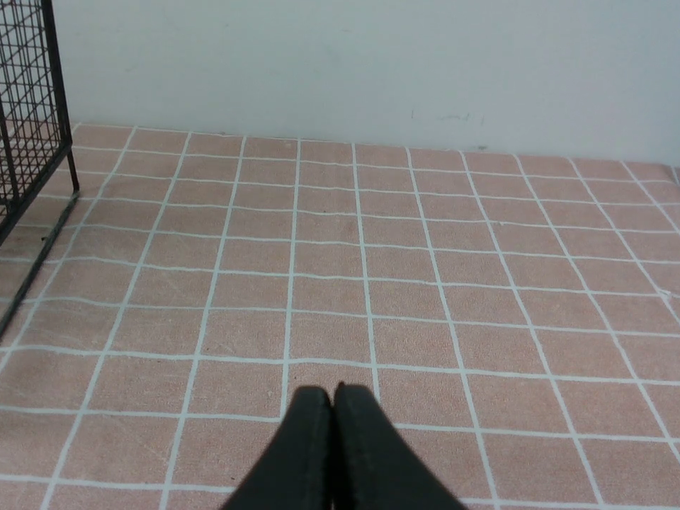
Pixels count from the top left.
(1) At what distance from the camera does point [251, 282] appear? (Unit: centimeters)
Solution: Its depth is about 41.7 centimeters.
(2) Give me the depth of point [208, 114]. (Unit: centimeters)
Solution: 58.7 centimeters or so.
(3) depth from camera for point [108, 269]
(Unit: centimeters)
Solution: Roughly 41.3 centimeters.
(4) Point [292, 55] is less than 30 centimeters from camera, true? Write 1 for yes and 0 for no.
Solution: 0
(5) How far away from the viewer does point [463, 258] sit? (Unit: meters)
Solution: Estimated at 0.462 meters.
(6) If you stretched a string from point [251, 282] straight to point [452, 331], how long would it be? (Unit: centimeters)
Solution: They're about 13.2 centimeters apart.
